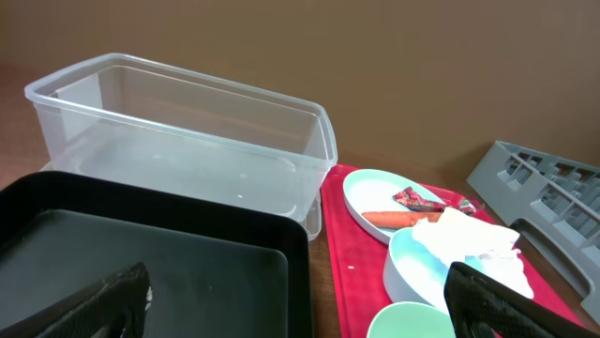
What's the remaining forward stroke to the black tray @ [141, 253]? Use metres. Answer: 0.147
Left or right of the gripper: the black tray @ [141, 253]? Answer: left
